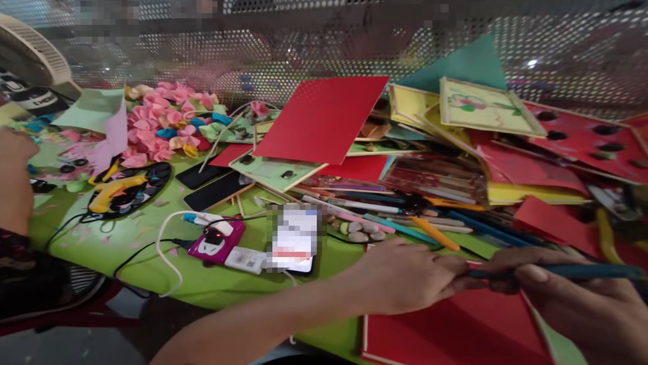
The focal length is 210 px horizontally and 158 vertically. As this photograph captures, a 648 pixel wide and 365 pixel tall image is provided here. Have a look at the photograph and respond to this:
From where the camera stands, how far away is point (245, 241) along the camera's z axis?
0.33 meters

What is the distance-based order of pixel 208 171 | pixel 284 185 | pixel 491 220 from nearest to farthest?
pixel 284 185, pixel 491 220, pixel 208 171

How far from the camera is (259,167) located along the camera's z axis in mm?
407

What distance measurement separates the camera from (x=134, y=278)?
0.26 meters

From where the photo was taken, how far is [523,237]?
1.254 feet

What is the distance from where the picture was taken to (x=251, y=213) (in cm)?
37.5

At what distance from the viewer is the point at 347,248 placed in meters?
0.34

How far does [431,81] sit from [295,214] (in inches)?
17.98

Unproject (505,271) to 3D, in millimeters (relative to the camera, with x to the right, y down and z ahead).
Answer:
(160, 108, 215)

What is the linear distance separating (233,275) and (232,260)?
0.110ft

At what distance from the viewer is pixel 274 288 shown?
27.7 cm

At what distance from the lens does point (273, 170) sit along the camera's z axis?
38.7 centimetres

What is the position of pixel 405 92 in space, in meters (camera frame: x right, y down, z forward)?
(0.144, -0.217, 0.450)

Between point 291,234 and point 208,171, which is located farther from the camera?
point 208,171

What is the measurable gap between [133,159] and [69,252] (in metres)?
0.30

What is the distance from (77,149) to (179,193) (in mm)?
463

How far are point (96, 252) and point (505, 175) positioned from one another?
26.77 inches

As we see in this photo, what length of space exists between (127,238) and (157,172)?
22.3 cm

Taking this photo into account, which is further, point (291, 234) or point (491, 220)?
point (491, 220)

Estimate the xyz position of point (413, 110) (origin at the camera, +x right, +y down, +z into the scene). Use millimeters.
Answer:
(145, -157, 409)

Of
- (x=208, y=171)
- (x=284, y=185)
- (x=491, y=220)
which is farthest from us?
(x=208, y=171)

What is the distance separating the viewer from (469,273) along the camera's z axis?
224mm
